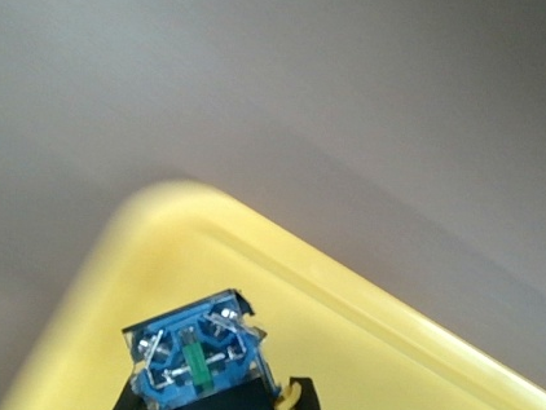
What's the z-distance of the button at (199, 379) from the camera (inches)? About 5.0 inches.
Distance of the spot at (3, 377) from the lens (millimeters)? About 246 millimeters.
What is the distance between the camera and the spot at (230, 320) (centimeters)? About 13.5 centimeters.
